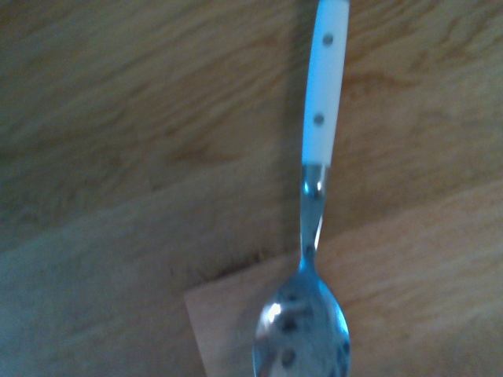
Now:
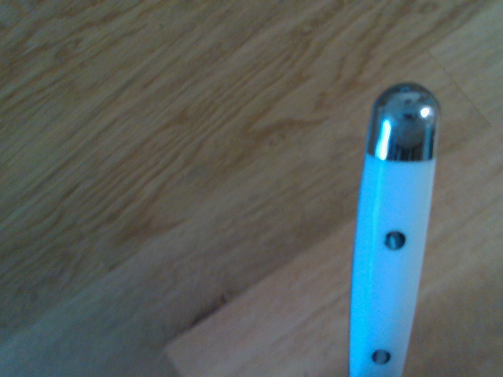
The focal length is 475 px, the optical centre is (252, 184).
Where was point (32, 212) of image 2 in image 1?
[94, 107]
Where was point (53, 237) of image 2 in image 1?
[109, 138]
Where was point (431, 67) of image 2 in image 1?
out of view
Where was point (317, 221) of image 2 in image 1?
[377, 195]
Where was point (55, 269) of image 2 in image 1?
[103, 169]
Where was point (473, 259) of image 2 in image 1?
out of view
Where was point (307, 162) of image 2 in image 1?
[385, 130]
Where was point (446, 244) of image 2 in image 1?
out of view
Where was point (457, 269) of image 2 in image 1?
out of view
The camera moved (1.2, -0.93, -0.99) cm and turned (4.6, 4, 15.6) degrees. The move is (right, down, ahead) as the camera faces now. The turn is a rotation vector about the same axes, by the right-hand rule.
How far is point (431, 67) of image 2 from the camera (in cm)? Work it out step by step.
Match in image 1: out of view, so can't triangulate
Depth by eye ≈ 23.1 cm
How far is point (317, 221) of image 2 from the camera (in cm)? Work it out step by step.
Match in image 1: (377, 195)
Lens distortion: small
Corrected for the turn = (377, 195) rotated by (-4.6, -4, -15.6) degrees = (346, 203)
Shift in x = 346 - 317 = 29 px
Pixels from centre = 346 - 252 = 94 px
Depth = (focal length · move right - pixels from centre · move ahead) / shift = (475 · 1.2 - 94 · (-0.99)) / 29 = (570 - (-93.06)) / 29 = 663.06 / 29 = 22.9 cm
